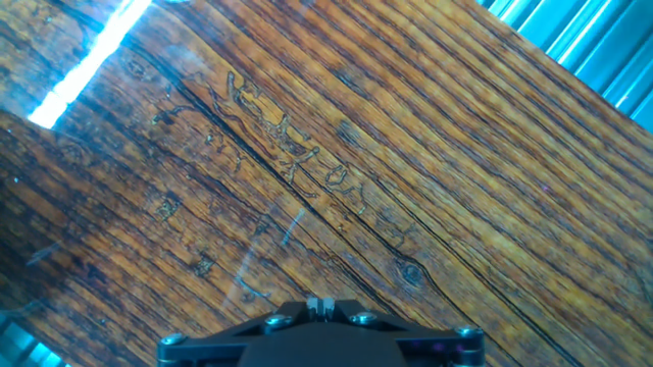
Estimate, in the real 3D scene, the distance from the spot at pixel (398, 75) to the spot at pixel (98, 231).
About 382 millimeters.
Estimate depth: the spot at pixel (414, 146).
About 518 millimeters.
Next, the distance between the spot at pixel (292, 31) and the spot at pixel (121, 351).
About 411 millimeters.
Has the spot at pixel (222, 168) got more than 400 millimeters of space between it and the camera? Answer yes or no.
Yes.
